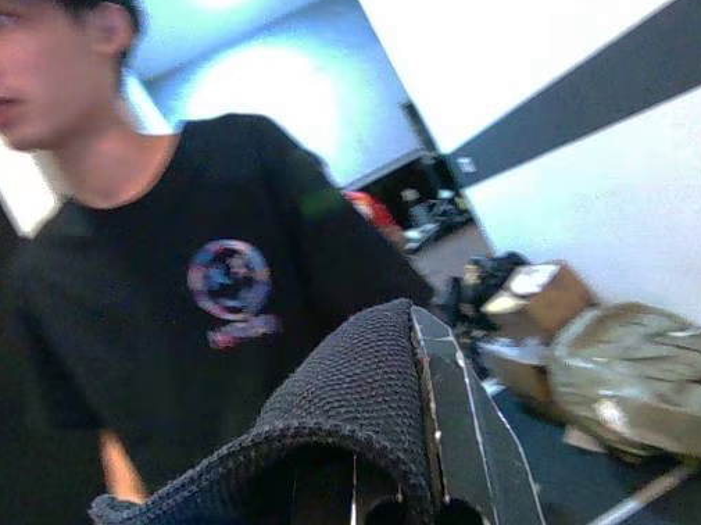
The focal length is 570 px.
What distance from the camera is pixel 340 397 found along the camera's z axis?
0.070 meters

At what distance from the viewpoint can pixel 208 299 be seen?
2.297 feet

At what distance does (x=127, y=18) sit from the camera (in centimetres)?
68.4

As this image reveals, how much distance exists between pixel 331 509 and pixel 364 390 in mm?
14

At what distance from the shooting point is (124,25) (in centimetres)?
68.3

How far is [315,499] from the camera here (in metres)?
0.065

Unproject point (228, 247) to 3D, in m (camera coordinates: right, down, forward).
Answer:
(-0.149, -0.018, 0.696)

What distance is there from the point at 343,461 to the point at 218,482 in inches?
0.64

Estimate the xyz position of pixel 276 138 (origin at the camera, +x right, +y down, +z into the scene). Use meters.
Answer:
(-0.096, -0.163, 0.742)

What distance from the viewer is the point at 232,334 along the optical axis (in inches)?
27.55

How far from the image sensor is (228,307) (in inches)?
27.55

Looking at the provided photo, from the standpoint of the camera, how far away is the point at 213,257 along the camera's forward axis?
69.6 cm

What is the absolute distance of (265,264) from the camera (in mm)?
699

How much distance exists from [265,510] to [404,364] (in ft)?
0.087

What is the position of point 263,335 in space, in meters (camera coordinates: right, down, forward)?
(-0.107, 0.089, 0.701)

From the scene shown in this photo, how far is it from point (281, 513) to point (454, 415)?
0.026 m
